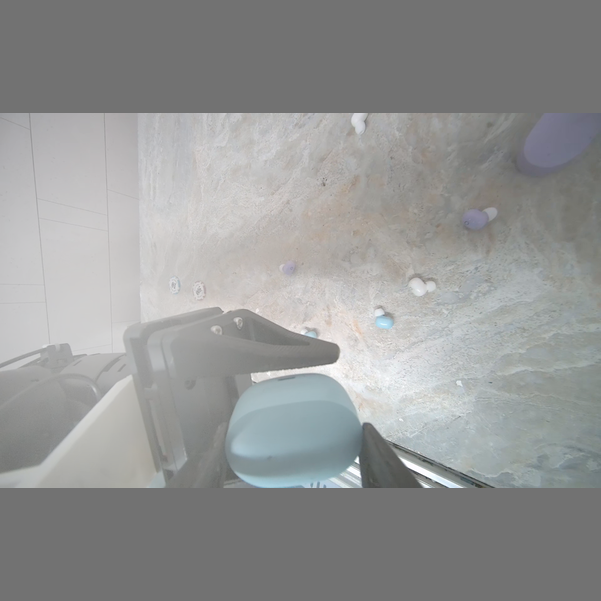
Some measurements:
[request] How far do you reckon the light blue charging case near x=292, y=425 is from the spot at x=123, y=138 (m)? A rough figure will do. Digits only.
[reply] 0.80
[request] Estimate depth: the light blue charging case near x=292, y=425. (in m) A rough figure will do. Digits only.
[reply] 0.08
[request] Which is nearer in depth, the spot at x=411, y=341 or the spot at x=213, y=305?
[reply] spot at x=411, y=341
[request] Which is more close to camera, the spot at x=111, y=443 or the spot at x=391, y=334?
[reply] spot at x=111, y=443
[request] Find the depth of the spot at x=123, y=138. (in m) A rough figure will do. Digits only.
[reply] 0.56
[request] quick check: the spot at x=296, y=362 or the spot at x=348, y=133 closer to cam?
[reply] spot at x=296, y=362
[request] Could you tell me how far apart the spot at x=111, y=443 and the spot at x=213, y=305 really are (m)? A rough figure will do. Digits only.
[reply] 0.38
